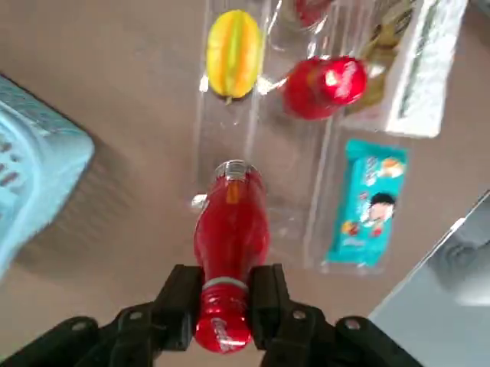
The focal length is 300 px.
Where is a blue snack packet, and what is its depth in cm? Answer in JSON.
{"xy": [377, 167], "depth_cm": 26.4}
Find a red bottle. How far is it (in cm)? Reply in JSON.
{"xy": [320, 86], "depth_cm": 18.3}
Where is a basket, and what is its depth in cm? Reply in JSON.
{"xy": [47, 153], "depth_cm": 27.6}
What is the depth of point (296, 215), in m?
0.47
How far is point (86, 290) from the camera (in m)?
0.49
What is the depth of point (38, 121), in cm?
33.2
